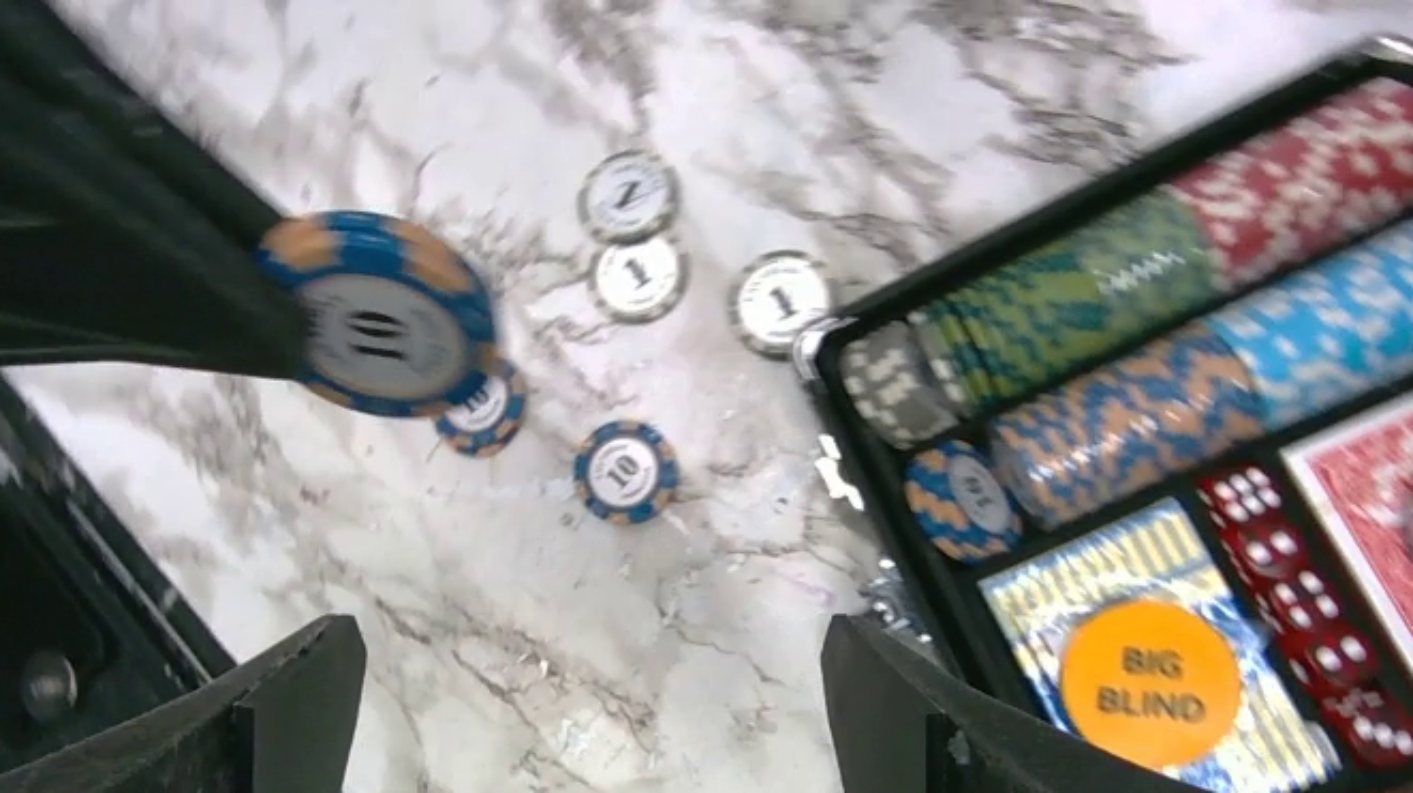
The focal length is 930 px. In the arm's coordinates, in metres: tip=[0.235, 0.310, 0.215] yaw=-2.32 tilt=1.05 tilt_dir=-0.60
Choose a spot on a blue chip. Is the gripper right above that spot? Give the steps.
Blue chip: pixel (387, 287)
Going straight down, the gripper lands at: (758, 651)
Error right in the image ≈ -0.024 m
Error up in the image ≈ 0.051 m
Image right, in the arm's axes = (cos(yaw), sin(yaw)) = (cos(-2.32), sin(-2.32)) = (-0.681, -0.732)
Image up, in the arm's axes = (-sin(yaw), cos(yaw)) = (0.732, -0.681)
Move = error right × image right + error up × image up = -0.024 × (-0.681, -0.732) + 0.051 × (0.732, -0.681) = (0.054, -0.017) m
Goal = tip + move = (0.235, 0.310) + (0.054, -0.017) = (0.289, 0.293) m
Distance to move = √(0.054² + (-0.017)²) = 0.057 m
Lined up (within 0.02 m)? 0.057 ≥ 0.02, so no
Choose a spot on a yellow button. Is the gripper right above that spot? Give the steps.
Yellow button: pixel (1148, 678)
Going straight down, the gripper lands at: (758, 651)
Error right in the image ≈ 0.120 m
Error up in the image ≈ -0.010 m
Image right, in the arm's axes = (cos(yaw), sin(yaw)) = (cos(-2.32), sin(-2.32)) = (-0.681, -0.732)
Image up, in the arm's axes = (-sin(yaw), cos(yaw)) = (0.732, -0.681)
Move = error right × image right + error up × image up = 0.120 × (-0.681, -0.732) + (-0.010) × (0.732, -0.681) = (-0.089, -0.081) m
Goal = tip + move = (0.235, 0.310) + (-0.089, -0.081) = (0.146, 0.229) m
Distance to move = √((-0.089)² + (-0.081)²) = 0.120 m
Lined up (within 0.02 m)? 0.120 ≥ 0.02, so no
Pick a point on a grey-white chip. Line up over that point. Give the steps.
Grey-white chip: pixel (633, 278)
Going straight down, the gripper lands at: (758, 651)
Error right in the image ≈ -0.044 m
Error up in the image ≈ 0.147 m
Image right, in the arm's axes = (cos(yaw), sin(yaw)) = (cos(-2.32), sin(-2.32)) = (-0.681, -0.732)
Image up, in the arm's axes = (-sin(yaw), cos(yaw)) = (0.732, -0.681)
Move = error right × image right + error up × image up = -0.044 × (-0.681, -0.732) + 0.147 × (0.732, -0.681) = (0.138, -0.068) m
Goal = tip + move = (0.235, 0.310) + (0.138, -0.068) = (0.373, 0.242) m
Distance to move = √(0.138² + (-0.068)²) = 0.154 m
Lined up before the move (within 0.02 m)? 0.154 ≥ 0.02, so no
